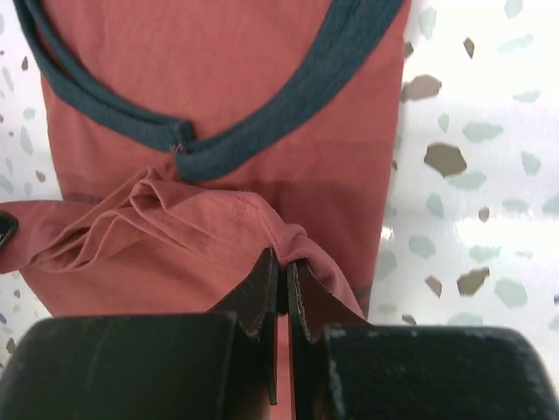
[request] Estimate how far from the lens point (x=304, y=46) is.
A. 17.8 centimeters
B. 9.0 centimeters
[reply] A
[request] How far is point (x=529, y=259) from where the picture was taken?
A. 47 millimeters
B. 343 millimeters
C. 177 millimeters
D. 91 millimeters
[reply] C
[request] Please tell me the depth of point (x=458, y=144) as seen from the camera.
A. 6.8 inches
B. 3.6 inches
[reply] A
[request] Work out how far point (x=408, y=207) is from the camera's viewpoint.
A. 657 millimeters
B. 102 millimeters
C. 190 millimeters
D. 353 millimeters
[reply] C
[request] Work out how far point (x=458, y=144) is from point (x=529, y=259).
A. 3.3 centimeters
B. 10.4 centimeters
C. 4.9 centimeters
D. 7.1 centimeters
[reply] D
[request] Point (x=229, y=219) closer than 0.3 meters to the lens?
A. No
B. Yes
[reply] B
